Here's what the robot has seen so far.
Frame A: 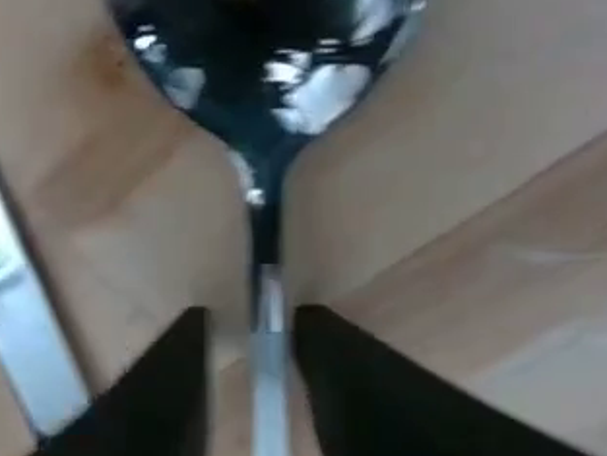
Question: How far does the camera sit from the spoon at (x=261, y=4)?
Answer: about 7.3cm

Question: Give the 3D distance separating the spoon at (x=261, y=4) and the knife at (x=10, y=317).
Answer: about 6.5cm

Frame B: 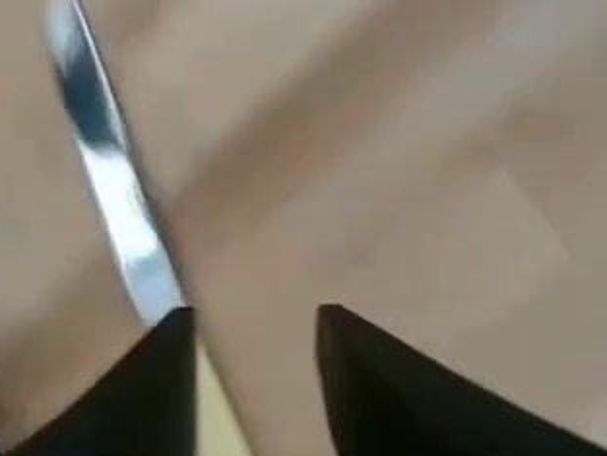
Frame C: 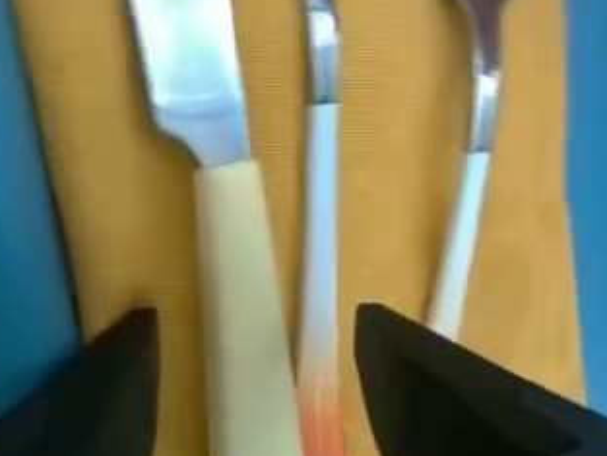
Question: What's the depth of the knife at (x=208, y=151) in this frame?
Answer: about 9.3cm

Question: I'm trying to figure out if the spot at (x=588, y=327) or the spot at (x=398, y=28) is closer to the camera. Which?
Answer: the spot at (x=398, y=28)

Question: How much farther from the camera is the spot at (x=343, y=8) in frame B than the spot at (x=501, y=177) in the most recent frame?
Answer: 3.4cm

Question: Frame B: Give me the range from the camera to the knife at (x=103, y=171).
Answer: about 18.8cm

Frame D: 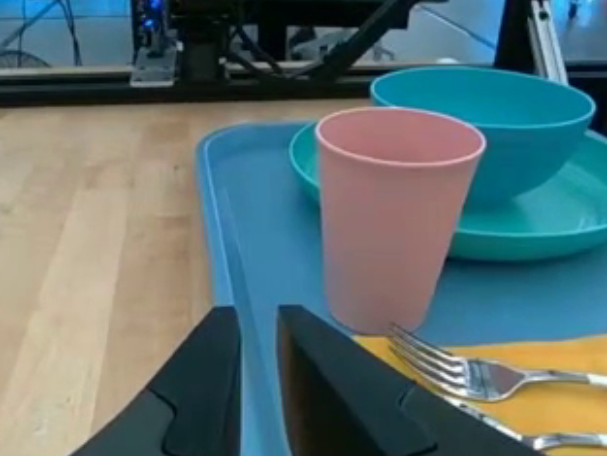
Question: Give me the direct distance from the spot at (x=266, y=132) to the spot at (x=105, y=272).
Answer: about 25.6cm

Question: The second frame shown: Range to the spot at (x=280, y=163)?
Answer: about 19.3cm

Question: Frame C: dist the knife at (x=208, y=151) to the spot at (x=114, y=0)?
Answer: about 2.5cm

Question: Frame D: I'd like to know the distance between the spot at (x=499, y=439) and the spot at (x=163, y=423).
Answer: about 3.4cm

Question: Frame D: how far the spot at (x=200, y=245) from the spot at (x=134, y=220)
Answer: about 6.5cm

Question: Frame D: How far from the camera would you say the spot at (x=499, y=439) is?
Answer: about 6.7cm

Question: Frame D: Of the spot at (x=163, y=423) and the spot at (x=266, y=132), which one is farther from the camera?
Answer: the spot at (x=266, y=132)

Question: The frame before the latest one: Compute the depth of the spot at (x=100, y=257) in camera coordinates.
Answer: about 8.9cm

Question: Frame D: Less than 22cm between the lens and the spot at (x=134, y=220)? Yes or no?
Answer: no

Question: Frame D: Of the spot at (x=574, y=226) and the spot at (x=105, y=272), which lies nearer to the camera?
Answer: the spot at (x=105, y=272)

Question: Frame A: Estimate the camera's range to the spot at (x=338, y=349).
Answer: about 9.0cm

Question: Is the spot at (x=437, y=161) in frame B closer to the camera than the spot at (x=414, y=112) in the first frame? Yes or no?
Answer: no

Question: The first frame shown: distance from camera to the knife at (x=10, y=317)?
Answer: about 9.9cm

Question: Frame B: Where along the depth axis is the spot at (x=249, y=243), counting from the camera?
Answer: about 19.9cm

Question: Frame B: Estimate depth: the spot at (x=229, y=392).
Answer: about 21.3cm

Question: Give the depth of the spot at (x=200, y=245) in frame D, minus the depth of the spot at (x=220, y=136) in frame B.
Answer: 25.8cm

